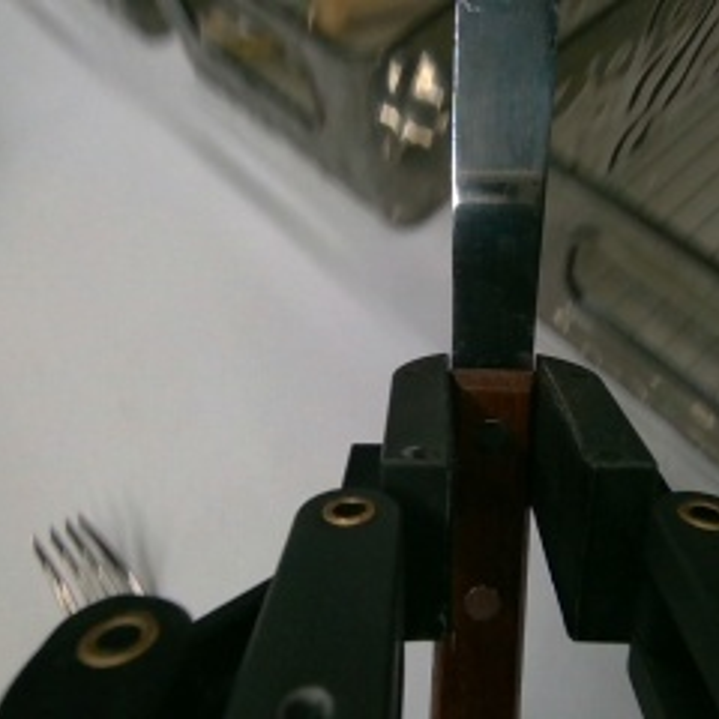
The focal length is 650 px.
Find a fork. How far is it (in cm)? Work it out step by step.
Pixel: (88, 573)
Opposite edges: (51, 582), (114, 553)
Size in the image = √((114 - 51)² + (582 - 553)²) = 69 px
Physical size ≈ 2.1 cm
Distance = focal length · physical size / size in the image = 650 · 2.1 / 69 = 19.8 cm
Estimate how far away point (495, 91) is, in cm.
8.1
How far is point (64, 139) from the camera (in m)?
0.294
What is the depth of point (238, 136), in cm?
27.9
